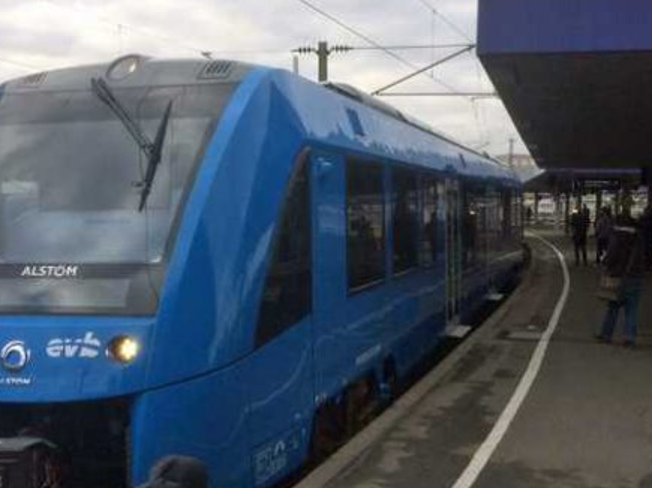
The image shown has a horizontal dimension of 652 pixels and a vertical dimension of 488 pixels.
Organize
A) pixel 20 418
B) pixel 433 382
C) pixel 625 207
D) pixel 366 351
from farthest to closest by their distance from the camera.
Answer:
pixel 625 207 > pixel 433 382 > pixel 366 351 > pixel 20 418

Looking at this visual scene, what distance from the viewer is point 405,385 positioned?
10958mm

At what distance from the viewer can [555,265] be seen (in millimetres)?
28146

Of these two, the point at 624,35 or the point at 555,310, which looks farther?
the point at 555,310

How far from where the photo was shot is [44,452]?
4666mm

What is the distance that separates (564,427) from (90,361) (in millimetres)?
4294

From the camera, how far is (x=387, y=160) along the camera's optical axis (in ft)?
28.1

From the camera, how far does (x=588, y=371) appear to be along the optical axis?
33.3ft

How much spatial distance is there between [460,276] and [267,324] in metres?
7.75

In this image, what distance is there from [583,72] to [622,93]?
93.8 inches

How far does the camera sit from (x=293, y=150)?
603 centimetres

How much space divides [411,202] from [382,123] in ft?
3.50

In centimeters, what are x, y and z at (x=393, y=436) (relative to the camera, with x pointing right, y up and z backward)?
(51, -146, -733)

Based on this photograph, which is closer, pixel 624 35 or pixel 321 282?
pixel 321 282

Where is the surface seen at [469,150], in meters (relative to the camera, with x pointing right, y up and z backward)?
(2.34, 1.53, -15.84)

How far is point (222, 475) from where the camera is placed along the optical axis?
16.6 ft

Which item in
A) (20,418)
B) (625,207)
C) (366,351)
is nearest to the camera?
(20,418)

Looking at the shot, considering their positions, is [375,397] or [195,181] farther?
[375,397]

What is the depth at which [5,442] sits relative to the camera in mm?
4605

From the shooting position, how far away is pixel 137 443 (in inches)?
186

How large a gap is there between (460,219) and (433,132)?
1.42 metres

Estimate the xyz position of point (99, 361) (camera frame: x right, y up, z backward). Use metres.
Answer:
(-1.12, -0.58, -4.80)

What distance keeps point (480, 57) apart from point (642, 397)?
387 cm
